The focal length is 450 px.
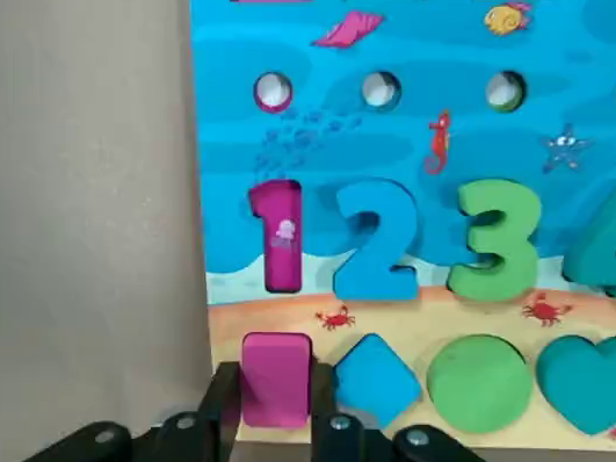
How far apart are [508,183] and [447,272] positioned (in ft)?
0.108

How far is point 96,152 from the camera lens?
14.9 cm

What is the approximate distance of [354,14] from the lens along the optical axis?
0.130 meters

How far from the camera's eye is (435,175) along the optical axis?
139 mm

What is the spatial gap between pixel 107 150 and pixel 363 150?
0.277 feet

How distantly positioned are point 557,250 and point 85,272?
0.160 m

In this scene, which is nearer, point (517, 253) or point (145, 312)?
point (517, 253)

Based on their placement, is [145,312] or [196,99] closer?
[196,99]

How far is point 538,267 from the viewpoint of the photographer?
0.472ft

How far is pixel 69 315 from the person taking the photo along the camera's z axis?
163mm

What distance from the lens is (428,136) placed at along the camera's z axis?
0.136 metres

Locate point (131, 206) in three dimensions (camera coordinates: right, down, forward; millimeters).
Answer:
(-60, -8, 153)

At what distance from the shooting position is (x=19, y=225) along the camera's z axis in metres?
0.156

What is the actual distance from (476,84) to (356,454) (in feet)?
0.346

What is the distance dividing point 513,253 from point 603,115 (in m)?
0.048

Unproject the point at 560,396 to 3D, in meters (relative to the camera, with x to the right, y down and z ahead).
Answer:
(0.085, 0.056, 0.150)

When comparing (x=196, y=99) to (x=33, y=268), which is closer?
(x=196, y=99)

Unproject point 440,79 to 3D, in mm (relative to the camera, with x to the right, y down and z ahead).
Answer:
(39, -44, 133)

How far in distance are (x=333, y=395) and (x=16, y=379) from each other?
0.424 ft

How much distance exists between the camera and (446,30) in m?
0.130

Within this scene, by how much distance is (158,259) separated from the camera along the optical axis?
6.18 inches
